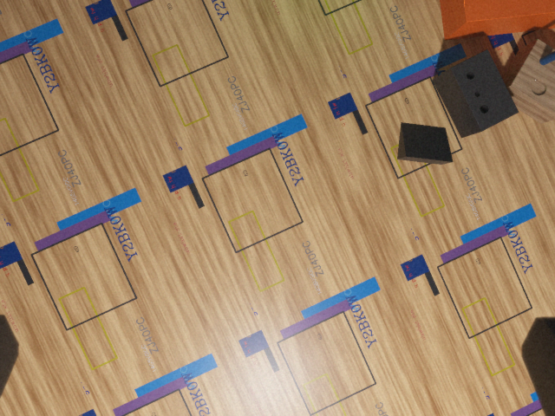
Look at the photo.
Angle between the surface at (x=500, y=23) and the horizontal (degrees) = 90°
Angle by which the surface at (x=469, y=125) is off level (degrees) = 90°
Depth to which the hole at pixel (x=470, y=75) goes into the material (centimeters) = 1.0 cm
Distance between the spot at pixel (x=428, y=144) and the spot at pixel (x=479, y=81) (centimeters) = 8.2 cm
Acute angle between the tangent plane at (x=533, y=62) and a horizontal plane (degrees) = 0°
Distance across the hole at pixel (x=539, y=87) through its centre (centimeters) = 1.8 cm
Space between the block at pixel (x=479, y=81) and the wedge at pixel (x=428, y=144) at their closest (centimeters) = 1.1 cm
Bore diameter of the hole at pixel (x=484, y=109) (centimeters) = 0.9 cm
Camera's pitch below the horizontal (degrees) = 86°
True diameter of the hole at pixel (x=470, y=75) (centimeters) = 0.8 cm
